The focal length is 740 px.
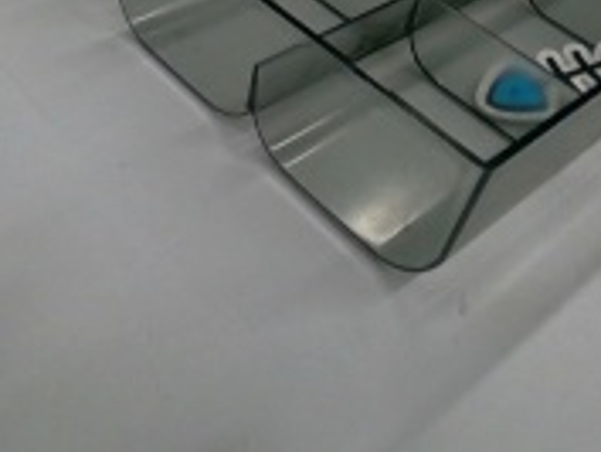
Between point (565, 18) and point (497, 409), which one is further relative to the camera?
point (565, 18)

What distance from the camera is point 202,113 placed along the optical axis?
0.644ft

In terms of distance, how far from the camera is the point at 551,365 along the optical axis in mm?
169

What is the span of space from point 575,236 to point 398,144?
6.8 centimetres

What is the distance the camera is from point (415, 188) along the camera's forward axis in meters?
0.154

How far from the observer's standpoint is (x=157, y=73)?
0.203 m

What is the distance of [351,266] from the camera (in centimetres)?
17.5

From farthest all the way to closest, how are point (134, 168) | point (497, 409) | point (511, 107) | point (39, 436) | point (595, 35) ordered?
point (595, 35) → point (511, 107) → point (134, 168) → point (497, 409) → point (39, 436)

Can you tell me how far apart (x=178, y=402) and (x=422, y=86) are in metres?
0.118

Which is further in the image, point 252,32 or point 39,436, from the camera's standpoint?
point 252,32

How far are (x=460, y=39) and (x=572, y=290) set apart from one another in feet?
0.285

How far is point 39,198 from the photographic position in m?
0.170

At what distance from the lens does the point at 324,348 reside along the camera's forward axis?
161 millimetres

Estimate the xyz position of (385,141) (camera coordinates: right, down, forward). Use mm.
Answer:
(17, -18, 152)

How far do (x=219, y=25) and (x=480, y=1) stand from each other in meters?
0.102

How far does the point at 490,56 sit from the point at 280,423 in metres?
0.135

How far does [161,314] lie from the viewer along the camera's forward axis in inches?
6.24

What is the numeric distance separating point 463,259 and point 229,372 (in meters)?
0.064

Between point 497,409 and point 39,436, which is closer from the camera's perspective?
point 39,436

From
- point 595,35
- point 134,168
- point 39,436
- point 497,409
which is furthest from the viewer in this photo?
point 595,35

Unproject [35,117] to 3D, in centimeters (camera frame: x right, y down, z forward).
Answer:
(-6.9, -2.8, 18.5)

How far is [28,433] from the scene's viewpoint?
13.8 cm

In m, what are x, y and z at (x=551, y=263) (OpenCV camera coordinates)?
(0.060, 0.008, 0.186)
